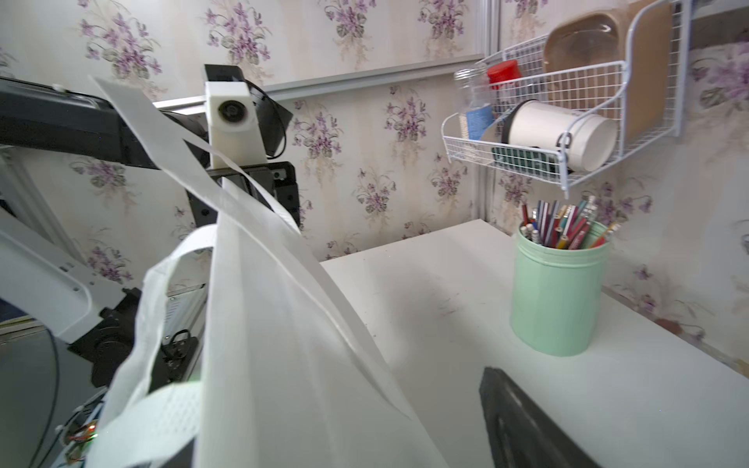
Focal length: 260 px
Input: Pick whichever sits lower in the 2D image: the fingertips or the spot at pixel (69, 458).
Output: In the 2D image, the spot at pixel (69, 458) appears lower than the fingertips.
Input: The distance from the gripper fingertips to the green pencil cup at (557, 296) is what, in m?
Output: 0.326 metres in a straight line.
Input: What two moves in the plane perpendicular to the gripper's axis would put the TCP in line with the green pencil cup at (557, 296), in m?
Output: Move 0.224 metres right and 0.126 metres down.
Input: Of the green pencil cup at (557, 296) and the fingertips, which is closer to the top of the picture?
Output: The green pencil cup at (557, 296) is nearer the top of the picture than the fingertips.
